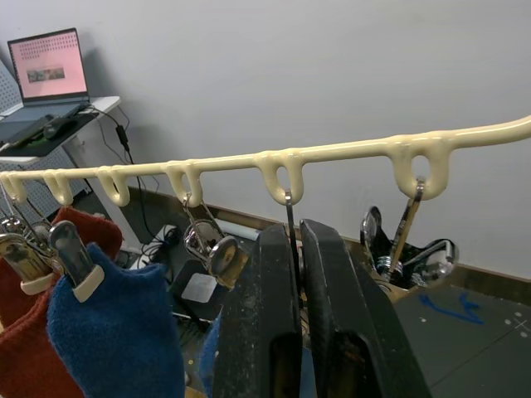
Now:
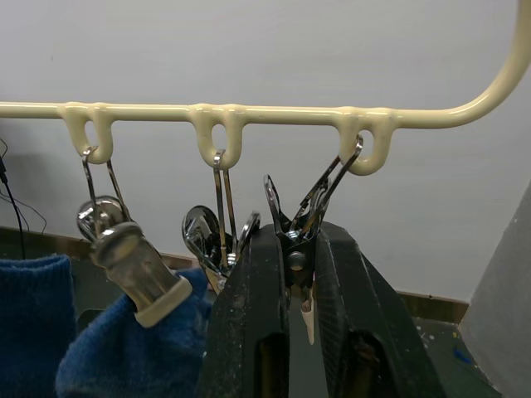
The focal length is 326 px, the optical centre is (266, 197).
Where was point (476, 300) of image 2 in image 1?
out of view
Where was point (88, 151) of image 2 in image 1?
moved
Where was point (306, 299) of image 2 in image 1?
on the gripper
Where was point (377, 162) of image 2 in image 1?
moved
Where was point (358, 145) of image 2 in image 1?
moved
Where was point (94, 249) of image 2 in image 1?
moved
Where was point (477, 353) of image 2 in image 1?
out of view
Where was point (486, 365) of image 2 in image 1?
out of view
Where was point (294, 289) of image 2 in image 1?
on the gripper
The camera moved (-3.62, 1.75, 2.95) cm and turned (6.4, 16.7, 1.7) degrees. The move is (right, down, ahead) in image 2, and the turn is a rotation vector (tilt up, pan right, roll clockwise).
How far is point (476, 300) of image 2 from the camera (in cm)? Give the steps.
Match in image 1: out of view, so can't triangulate
Depth by eye: about 86.3 cm
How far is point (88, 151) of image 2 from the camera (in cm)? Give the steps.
Match in image 1: it moved, so can't triangulate
Depth by eye: about 12.0 cm
